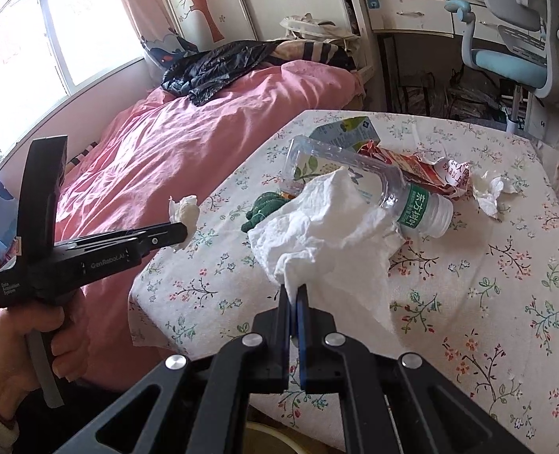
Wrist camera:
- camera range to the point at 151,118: 32in
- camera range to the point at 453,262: 7in
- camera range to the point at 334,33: 31in
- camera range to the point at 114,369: 10in
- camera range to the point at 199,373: 3in
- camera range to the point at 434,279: 7in
